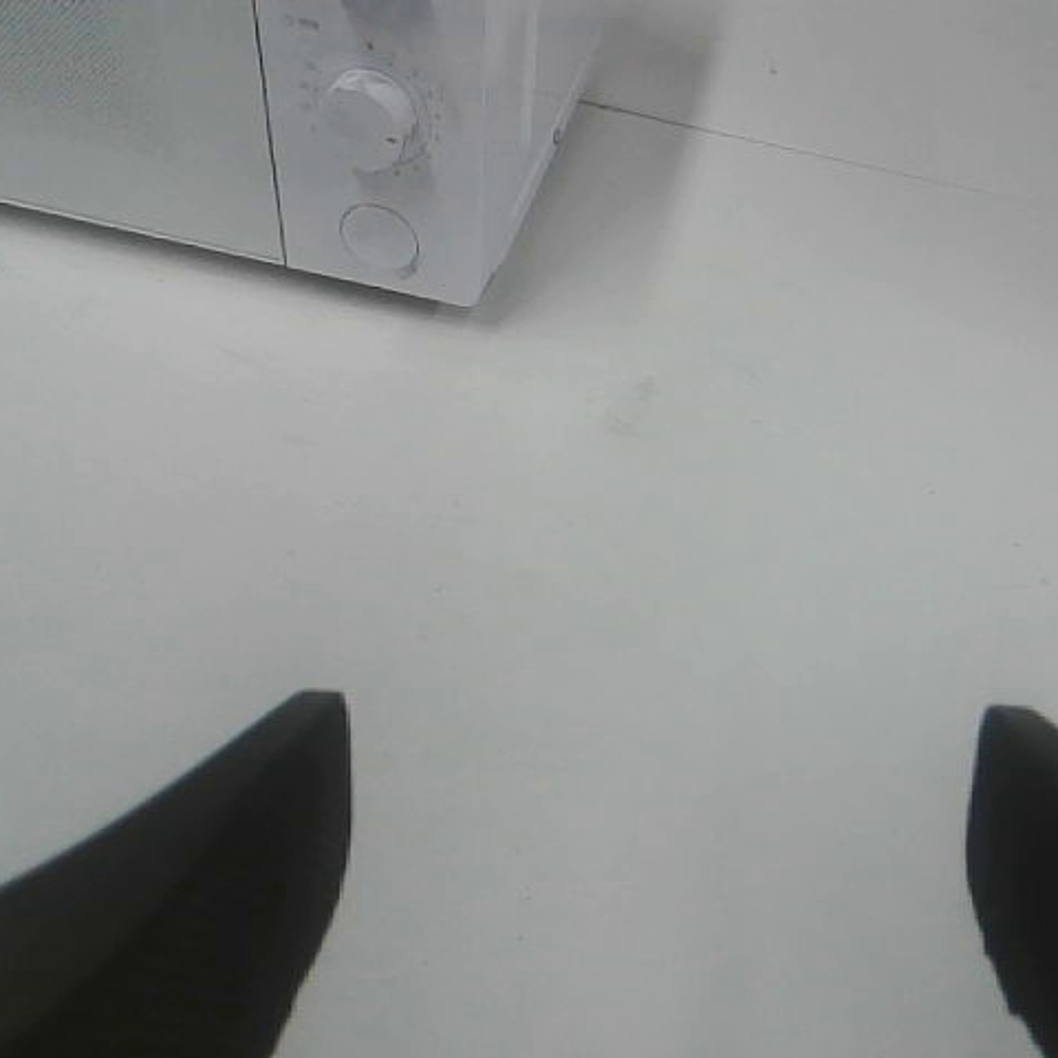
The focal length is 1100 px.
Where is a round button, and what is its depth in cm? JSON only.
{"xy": [378, 236], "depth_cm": 50.0}
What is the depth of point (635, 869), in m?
0.359
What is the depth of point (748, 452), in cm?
49.3
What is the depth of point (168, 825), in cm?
8.4
